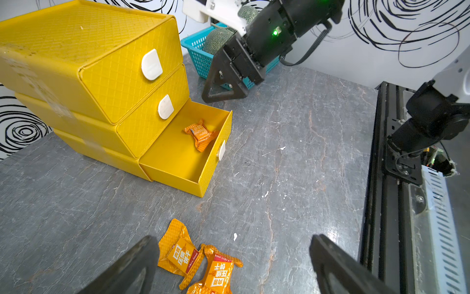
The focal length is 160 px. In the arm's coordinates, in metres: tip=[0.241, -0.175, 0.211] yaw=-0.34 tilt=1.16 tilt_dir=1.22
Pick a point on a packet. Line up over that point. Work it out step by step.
Packet: pixel (180, 259)
Where the gripper would land: (230, 273)
Offset right in the picture ≈ -0.077 m
Offset up in the picture ≈ 0.016 m
Picture right, in the arm's axes = (cos(yaw), sin(yaw)) = (cos(-0.34), sin(-0.34)) = (0.943, -0.333)
Picture up, in the arm's axes = (-sin(yaw), cos(yaw)) = (0.333, 0.943)
Move = offset right * picture right + offset up * picture up = -0.077 * (0.943, -0.333) + 0.016 * (0.333, 0.943) = (-0.067, 0.041) m
New position = tip + move = (0.241, -0.175) + (-0.067, 0.041) = (0.174, -0.134) m
Distance to move = sqrt((-0.067)^2 + 0.041^2) = 0.079 m
Lined up before moving (within 0.02 m)? 0.079 >= 0.02, so no
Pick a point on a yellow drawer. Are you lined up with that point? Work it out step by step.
Yellow drawer: pixel (74, 48)
Where the gripper would land: (230, 273)
Offset right in the picture ≈ -0.194 m
Offset up in the picture ≈ 0.195 m
Picture right, in the arm's axes = (cos(yaw), sin(yaw)) = (cos(-0.34), sin(-0.34)) = (0.943, -0.333)
Picture up, in the arm's axes = (-sin(yaw), cos(yaw)) = (0.333, 0.943)
Move = offset right * picture right + offset up * picture up = -0.194 * (0.943, -0.333) + 0.195 * (0.333, 0.943) = (-0.118, 0.248) m
New position = tip + move = (0.241, -0.175) + (-0.118, 0.248) = (0.123, 0.073) m
Distance to move = sqrt((-0.118)^2 + 0.248^2) = 0.275 m
Lined up (within 0.02 m)? 0.275 >= 0.02, so no
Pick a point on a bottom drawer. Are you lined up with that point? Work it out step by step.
Bottom drawer: pixel (173, 163)
Where the gripper would land: (230, 273)
Offset right in the picture ≈ -0.127 m
Offset up in the picture ≈ 0.187 m
Picture right, in the arm's axes = (cos(yaw), sin(yaw)) = (cos(-0.34), sin(-0.34)) = (0.943, -0.333)
Picture up, in the arm's axes = (-sin(yaw), cos(yaw)) = (0.333, 0.943)
Move = offset right * picture right + offset up * picture up = -0.127 * (0.943, -0.333) + 0.187 * (0.333, 0.943) = (-0.057, 0.219) m
New position = tip + move = (0.241, -0.175) + (-0.057, 0.219) = (0.184, 0.044) m
Distance to move = sqrt((-0.057)^2 + 0.219^2) = 0.226 m
Lined up (within 0.02 m)? 0.226 >= 0.02, so no
